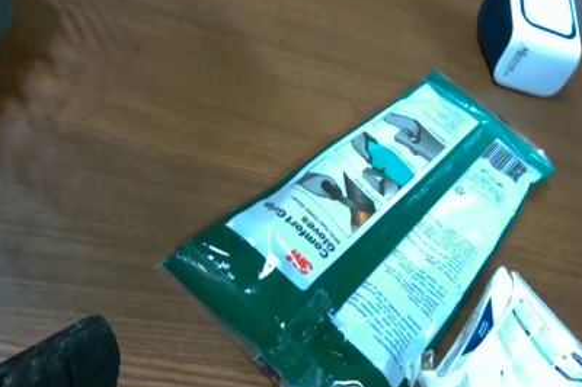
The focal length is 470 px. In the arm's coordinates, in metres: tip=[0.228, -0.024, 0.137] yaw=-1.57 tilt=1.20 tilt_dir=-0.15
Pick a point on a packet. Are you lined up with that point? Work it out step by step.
Packet: at (333, 268)
Going straight down, the gripper lands: below the image
Offset right in the image ≈ 0.039 m
Offset up in the image ≈ 0.099 m
Image right, in the arm's axes = (cos(yaw), sin(yaw)) = (cos(-1.57), sin(-1.57)) = (0.001, -1.000)
Image up, in the arm's axes = (-sin(yaw), cos(yaw)) = (1.000, 0.001)
Move = offset right × image right + offset up × image up = 0.039 × (0.001, -1.000) + 0.099 × (1.000, 0.001) = (0.099, -0.039) m
Target = tip + move = (0.228, -0.024) + (0.099, -0.039) = (0.327, -0.063) m
Distance to move = √(0.099² + (-0.039)²) = 0.106 m
Lined up (within 0.02 m)? 0.106 ≥ 0.02, so no
